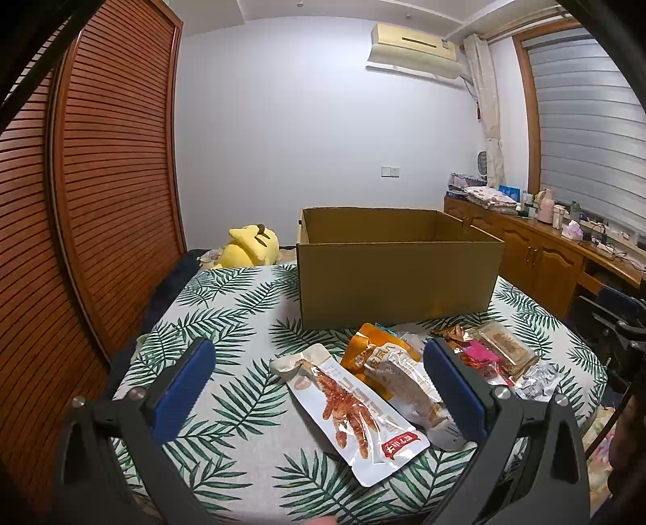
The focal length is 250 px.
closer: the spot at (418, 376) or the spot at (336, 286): the spot at (418, 376)
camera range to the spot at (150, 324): 0.62 m
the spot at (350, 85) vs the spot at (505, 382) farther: the spot at (350, 85)
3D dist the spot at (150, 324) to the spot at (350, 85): 2.19 m
